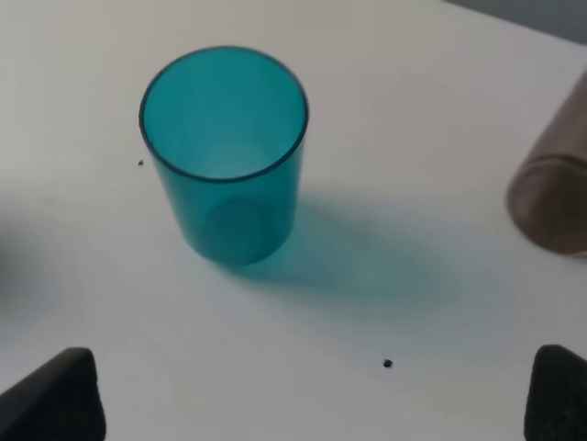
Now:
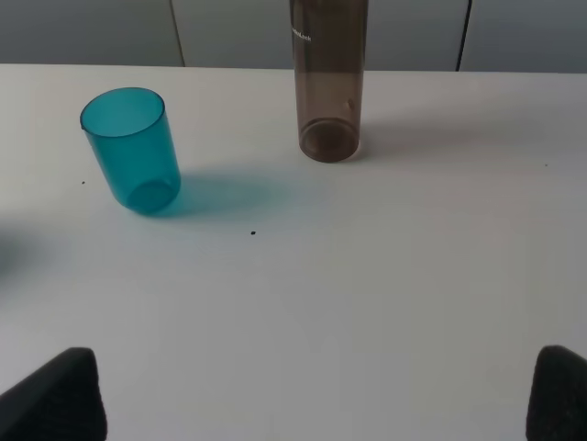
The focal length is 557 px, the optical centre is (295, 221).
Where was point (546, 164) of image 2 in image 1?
out of view
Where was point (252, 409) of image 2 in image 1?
out of view
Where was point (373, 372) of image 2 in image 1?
out of view
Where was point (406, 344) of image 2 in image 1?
out of view
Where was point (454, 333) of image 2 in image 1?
out of view
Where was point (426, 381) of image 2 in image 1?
out of view
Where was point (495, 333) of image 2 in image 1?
out of view
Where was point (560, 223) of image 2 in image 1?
out of view
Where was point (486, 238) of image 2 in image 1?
out of view
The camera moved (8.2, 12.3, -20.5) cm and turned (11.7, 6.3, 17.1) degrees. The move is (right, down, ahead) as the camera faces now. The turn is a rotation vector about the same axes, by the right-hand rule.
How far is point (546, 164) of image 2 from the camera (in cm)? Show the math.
Match in image 1: out of view, so can't triangulate
Depth by eye ≈ 50.5 cm
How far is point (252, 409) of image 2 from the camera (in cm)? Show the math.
Match in image 1: out of view, so can't triangulate
Depth by eye ≈ 35.7 cm
